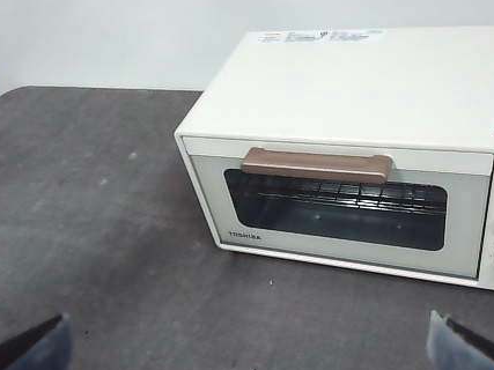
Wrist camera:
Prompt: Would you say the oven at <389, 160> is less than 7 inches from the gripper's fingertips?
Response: nope

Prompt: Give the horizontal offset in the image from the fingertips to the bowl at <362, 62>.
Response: not in view

